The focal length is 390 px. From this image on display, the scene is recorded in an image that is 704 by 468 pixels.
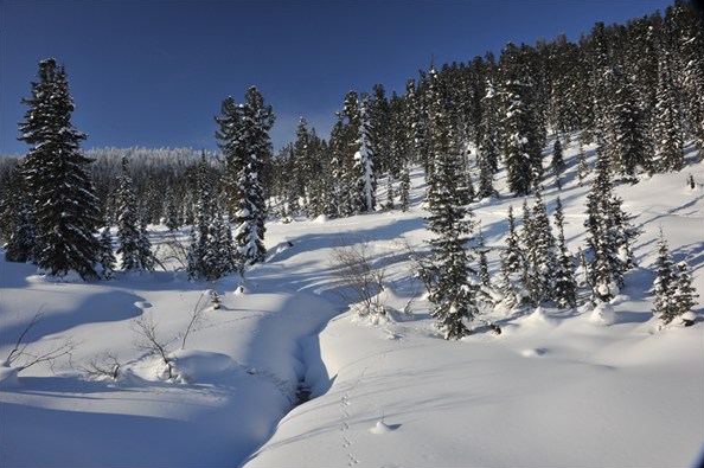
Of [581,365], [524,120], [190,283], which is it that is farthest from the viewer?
[524,120]

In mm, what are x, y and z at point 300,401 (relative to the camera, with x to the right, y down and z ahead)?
(-2432, 7894, 18572)

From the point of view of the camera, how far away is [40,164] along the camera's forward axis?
28.8 metres

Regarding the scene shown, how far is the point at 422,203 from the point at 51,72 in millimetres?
44458

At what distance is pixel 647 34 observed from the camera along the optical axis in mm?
75497

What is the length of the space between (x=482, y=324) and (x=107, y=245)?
40.8 metres

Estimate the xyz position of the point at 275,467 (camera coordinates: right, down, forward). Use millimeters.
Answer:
(-2088, 6383, 10750)

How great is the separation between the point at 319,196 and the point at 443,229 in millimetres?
52727

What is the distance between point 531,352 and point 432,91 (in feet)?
216

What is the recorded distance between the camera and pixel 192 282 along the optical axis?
34390 mm

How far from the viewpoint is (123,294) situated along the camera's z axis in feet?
87.1

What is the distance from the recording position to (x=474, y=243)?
42.1 metres

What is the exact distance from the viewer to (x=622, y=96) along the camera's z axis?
4867 centimetres

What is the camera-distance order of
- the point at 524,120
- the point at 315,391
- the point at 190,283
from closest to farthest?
the point at 315,391
the point at 190,283
the point at 524,120

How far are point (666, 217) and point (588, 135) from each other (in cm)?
3129

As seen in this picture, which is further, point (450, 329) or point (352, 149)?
point (352, 149)

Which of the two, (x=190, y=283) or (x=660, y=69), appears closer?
(x=190, y=283)

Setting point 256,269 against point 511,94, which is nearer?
point 256,269

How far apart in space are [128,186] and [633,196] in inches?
2173

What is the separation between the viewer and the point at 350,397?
605 inches

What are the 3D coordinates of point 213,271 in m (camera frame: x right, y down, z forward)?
(-13.64, 3.74, 38.89)

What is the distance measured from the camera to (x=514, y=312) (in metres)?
25.6

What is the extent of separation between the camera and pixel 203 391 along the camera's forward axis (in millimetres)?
16349
